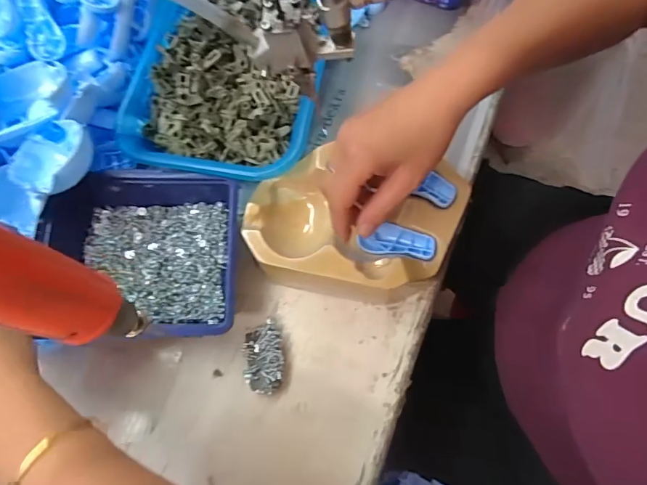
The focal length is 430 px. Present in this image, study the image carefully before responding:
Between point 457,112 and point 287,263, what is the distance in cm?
17.7

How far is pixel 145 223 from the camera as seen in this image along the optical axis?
1.354 ft

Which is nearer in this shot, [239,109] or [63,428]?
[63,428]

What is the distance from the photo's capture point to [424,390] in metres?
0.731

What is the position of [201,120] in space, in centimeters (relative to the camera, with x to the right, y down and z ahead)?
(-11.8, -11.9, 42.1)

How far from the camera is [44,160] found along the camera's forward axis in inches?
14.72

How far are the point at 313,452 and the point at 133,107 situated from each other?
1.230ft

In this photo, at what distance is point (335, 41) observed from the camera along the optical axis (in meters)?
0.235

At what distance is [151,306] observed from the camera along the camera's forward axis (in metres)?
0.389

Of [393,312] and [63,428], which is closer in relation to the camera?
[63,428]

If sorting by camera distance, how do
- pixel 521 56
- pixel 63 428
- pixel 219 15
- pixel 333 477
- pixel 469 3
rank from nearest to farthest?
pixel 219 15
pixel 63 428
pixel 521 56
pixel 333 477
pixel 469 3

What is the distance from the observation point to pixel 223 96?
0.421 meters

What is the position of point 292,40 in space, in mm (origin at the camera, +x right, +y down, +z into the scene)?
(-16, -106, 227)

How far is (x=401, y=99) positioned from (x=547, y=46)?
0.391 ft

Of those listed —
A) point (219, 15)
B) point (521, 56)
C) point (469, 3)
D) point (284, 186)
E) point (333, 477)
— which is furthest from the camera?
point (469, 3)

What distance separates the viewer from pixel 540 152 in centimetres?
117.3

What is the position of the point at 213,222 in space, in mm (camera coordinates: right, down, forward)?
(-104, -19, 412)

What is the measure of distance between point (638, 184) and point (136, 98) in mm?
442

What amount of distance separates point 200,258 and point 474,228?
0.355 meters

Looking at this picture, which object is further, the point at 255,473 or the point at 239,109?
the point at 239,109

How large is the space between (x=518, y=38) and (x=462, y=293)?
1.184 ft

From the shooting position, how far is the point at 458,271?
1.911ft

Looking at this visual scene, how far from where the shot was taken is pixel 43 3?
410mm
